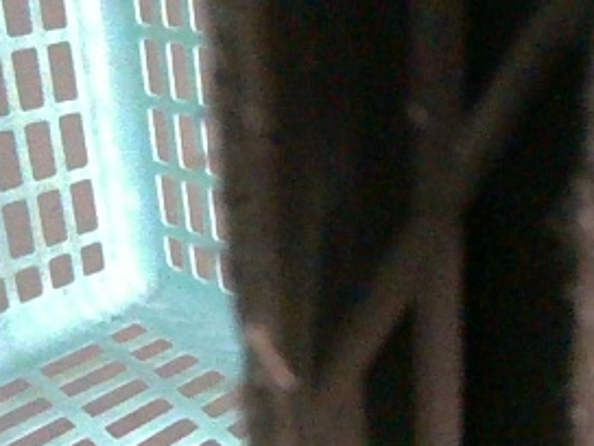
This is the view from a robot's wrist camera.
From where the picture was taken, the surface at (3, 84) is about 32 centimetres away.
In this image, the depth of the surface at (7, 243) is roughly 34 centimetres.
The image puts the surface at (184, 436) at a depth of 32 centimetres.
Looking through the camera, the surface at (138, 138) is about 36 centimetres away.
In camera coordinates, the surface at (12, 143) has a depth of 33 centimetres.
